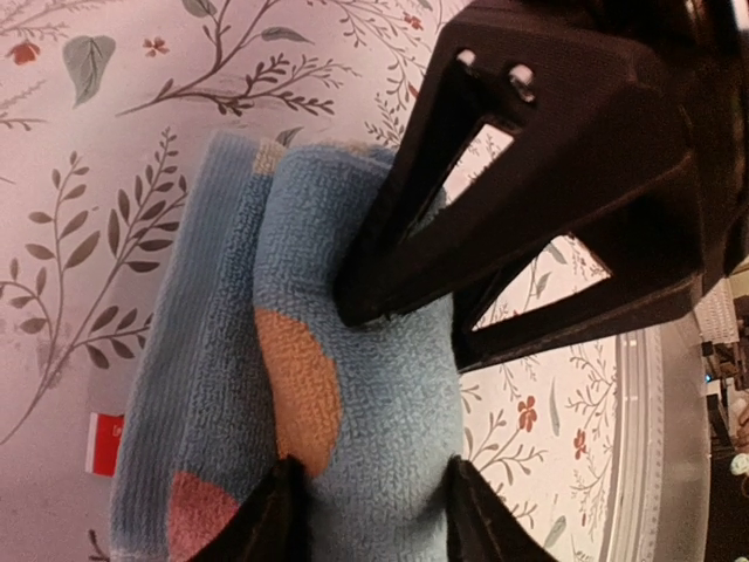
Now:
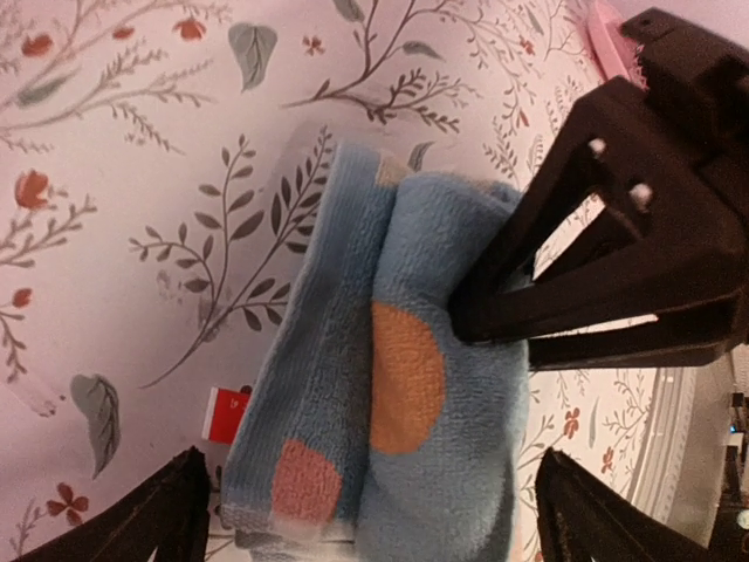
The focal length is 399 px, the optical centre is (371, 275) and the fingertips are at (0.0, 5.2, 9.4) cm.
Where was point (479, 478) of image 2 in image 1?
[391, 505]
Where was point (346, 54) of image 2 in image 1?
[194, 50]
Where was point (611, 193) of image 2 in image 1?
[509, 117]
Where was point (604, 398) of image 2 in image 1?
[561, 378]
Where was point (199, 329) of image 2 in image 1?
[41, 375]
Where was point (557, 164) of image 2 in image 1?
[428, 94]
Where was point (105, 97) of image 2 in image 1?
out of view
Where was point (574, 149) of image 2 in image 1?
[443, 72]
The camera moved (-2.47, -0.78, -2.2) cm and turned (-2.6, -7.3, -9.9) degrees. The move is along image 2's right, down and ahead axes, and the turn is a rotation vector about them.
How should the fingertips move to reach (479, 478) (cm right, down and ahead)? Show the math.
In image 1: (391, 505)
Lens distortion: too large to triangulate
Depth ~ 8.7 cm
Right of the camera ~ 2.6 cm
Down from the camera ~ 5.0 cm
From the fingertips = (right, down, depth) - fingertips = (2.6, 5.0, 8.7) - (0.0, 5.2, 9.4) = (2.6, -0.2, -0.7) cm
Between the fingers? maybe
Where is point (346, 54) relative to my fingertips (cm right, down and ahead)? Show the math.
In image 1: (194, 50)
Lens distortion: too large to triangulate
Depth ~ 14.9 cm
Right of the camera ~ -1.0 cm
Down from the camera ~ -9.2 cm
From the fingertips = (right, down, depth) - fingertips = (-1.0, -9.2, 14.9) - (0.0, 5.2, 9.4) = (-1.0, -14.4, 5.5) cm
Between the fingers? no
